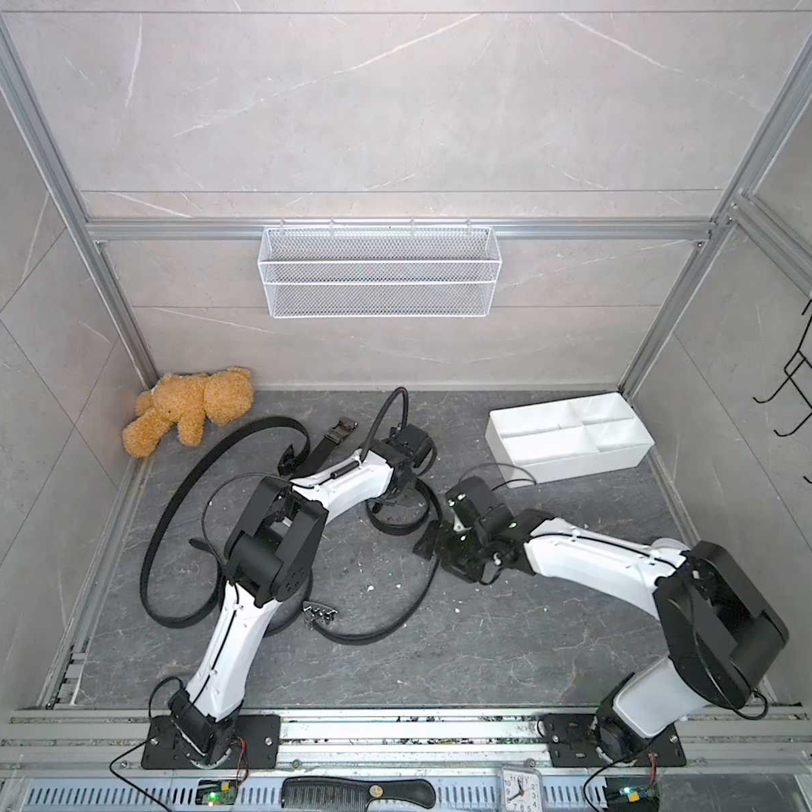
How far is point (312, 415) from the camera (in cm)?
118.4
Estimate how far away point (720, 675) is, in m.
0.445
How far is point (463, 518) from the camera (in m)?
0.733
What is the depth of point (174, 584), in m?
0.917
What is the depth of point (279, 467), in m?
1.041
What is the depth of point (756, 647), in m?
0.459
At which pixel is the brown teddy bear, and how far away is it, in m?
(220, 396), 1.081 m
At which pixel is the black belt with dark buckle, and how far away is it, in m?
(300, 461), 1.073 m
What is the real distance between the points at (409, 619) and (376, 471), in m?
0.323
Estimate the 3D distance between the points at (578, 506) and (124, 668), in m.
0.897
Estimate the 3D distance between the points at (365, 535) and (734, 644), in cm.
63.2
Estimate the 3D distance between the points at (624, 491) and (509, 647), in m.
0.441
